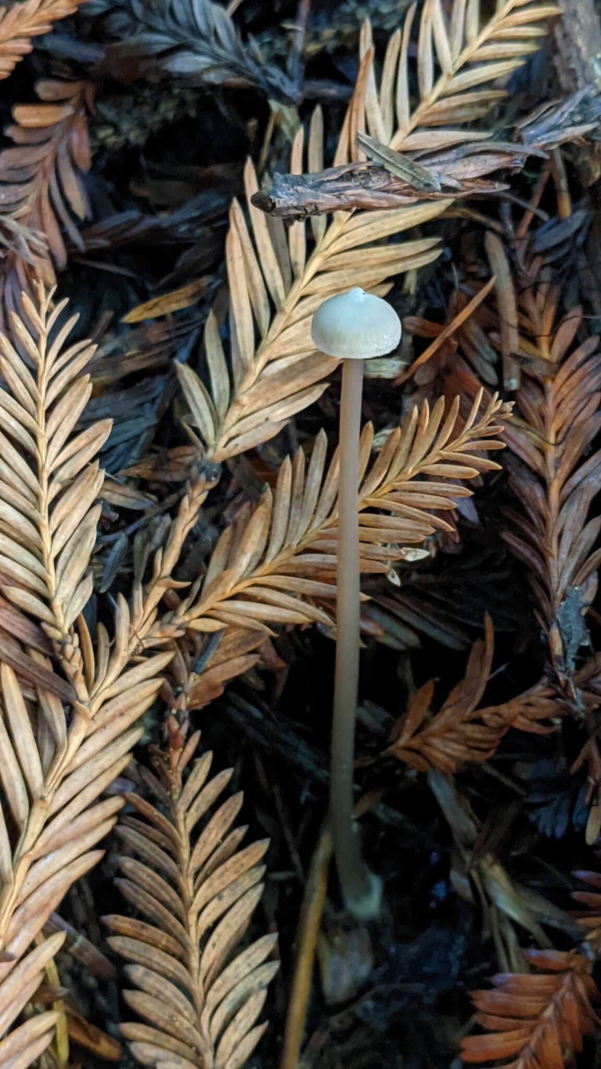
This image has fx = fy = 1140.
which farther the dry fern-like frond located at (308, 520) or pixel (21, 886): the dry fern-like frond located at (308, 520)
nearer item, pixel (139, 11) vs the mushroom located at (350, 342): the mushroom located at (350, 342)
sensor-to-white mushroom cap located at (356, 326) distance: 13.4 centimetres
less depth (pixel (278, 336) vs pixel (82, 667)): pixel (82, 667)
